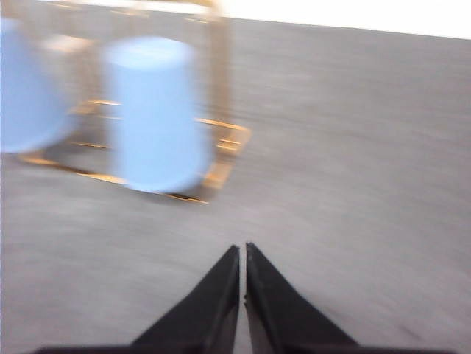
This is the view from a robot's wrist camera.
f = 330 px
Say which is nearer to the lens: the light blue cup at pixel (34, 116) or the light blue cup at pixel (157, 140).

the light blue cup at pixel (157, 140)

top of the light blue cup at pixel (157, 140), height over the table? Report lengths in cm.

14.4 cm

